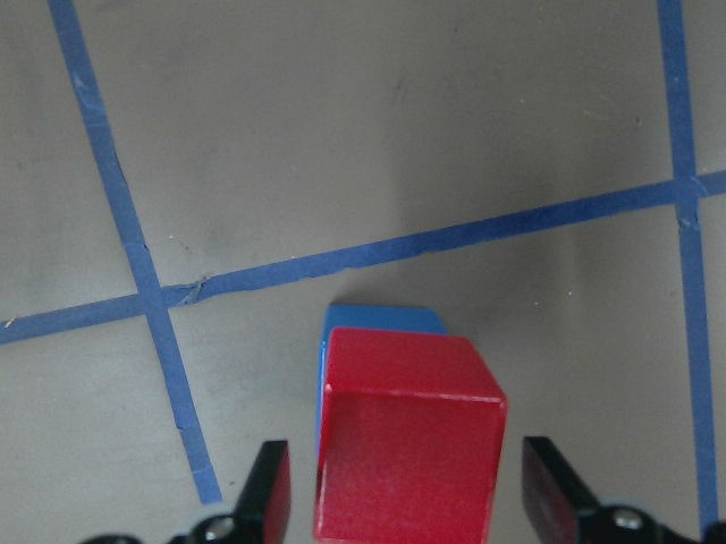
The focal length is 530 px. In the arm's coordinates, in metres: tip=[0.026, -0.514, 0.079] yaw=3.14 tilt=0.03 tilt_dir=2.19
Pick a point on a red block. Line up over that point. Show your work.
Red block: pixel (412, 430)
Spot straight below the gripper: (404, 461)
Error right in the picture: about 0.001 m
Error up in the picture: about 0.018 m
Picture right, in the arm's axes = (cos(yaw), sin(yaw)) = (cos(3.14), sin(3.14)) = (-1.000, 0.002)
Picture up, in the arm's axes = (-sin(yaw), cos(yaw)) = (-0.002, -1.000)
Move = error right * picture right + error up * picture up = 0.001 * (-1.000, 0.002) + 0.018 * (-0.002, -1.000) = (-0.001, -0.018) m
Goal = tip + move = (0.026, -0.514) + (-0.001, -0.018) = (0.025, -0.532) m
Distance to move = sqrt((-0.001)^2 + (-0.018)^2) = 0.018 m
Lined up already (within 0.02 m)? 0.018 < 0.02, so yes
